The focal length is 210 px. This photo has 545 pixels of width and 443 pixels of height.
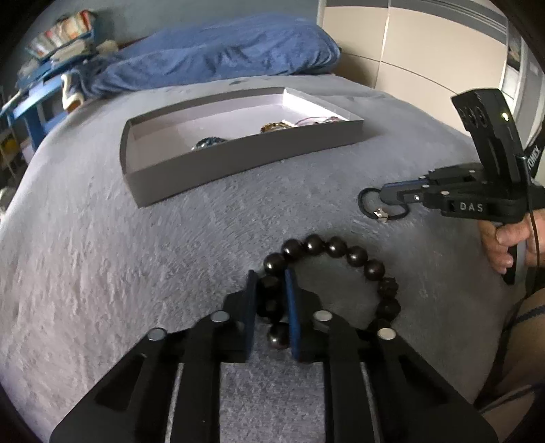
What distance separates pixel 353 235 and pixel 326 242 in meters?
0.026

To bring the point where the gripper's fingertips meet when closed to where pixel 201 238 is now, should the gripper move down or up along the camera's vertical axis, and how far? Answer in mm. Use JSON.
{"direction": "up", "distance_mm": 26}

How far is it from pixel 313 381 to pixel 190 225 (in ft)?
0.426

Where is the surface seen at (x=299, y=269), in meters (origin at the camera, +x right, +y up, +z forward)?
(0.017, -0.027, 0.127)

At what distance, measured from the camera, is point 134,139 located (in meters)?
0.245

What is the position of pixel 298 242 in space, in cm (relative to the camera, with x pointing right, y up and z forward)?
(1.6, -1.1, 13.2)

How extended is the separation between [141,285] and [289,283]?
0.093m

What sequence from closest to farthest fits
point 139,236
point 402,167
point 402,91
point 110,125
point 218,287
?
1. point 218,287
2. point 139,236
3. point 402,167
4. point 110,125
5. point 402,91

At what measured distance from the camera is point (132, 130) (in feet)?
0.790

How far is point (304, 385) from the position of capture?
0.263ft

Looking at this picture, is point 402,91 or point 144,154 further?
point 402,91

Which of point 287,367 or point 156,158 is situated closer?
point 287,367

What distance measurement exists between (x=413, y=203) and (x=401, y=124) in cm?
33.7

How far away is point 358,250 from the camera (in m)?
0.126

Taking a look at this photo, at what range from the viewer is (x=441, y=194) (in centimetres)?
12.9

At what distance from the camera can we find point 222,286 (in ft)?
0.383

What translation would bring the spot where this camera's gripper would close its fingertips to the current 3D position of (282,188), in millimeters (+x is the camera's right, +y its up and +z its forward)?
(9, 67, 51)

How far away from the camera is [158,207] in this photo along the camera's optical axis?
0.158m

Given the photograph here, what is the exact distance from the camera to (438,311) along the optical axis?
102 mm

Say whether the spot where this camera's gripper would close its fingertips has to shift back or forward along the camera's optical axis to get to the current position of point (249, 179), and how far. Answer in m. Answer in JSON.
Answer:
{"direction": "forward", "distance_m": 0.057}

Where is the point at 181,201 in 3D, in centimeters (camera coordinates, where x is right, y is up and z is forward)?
(-7.6, 1.9, 16.3)

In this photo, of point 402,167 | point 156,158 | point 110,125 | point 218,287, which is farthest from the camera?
point 110,125

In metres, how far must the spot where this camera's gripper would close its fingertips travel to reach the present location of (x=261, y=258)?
0.015

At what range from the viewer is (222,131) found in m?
0.261

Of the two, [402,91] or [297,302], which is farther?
[402,91]

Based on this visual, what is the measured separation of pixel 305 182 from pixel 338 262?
8.7 cm

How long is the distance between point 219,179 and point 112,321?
147mm
